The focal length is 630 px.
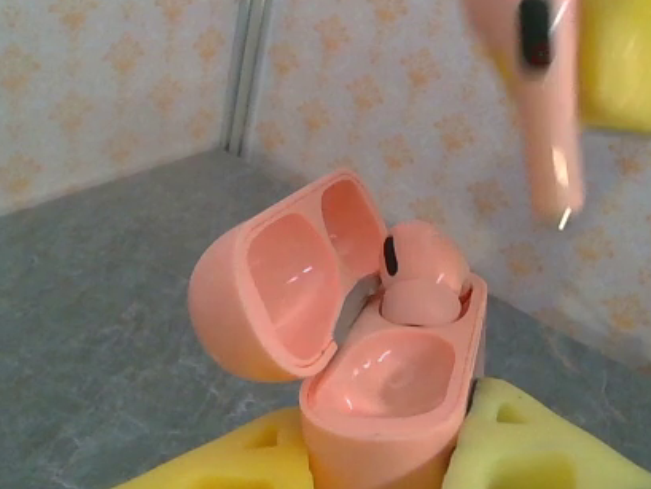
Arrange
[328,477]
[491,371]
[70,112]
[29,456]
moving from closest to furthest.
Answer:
[328,477], [29,456], [491,371], [70,112]

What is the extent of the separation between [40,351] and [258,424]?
542mm

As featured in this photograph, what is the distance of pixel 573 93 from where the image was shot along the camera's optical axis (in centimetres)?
6.2

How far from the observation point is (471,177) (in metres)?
0.806

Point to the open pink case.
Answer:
(360, 448)

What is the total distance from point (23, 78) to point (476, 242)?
577mm

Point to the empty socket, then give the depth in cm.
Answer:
(382, 373), 8.9 cm

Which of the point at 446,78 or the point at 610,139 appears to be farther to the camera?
the point at 446,78

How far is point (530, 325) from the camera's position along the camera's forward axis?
29.49 inches

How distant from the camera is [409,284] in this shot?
103mm

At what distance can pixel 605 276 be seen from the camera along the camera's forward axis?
2.459ft

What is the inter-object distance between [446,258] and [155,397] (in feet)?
1.613

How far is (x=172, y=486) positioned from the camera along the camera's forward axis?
0.233 feet

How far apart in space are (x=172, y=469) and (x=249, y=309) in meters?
0.020

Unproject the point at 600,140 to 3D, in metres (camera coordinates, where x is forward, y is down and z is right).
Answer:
(0.696, -0.119, 0.319)

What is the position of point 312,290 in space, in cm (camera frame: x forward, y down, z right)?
(9.5, 0.7, -0.2)

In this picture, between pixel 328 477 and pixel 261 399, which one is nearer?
pixel 328 477

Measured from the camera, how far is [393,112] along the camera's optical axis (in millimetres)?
839

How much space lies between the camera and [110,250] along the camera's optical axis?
0.707 metres
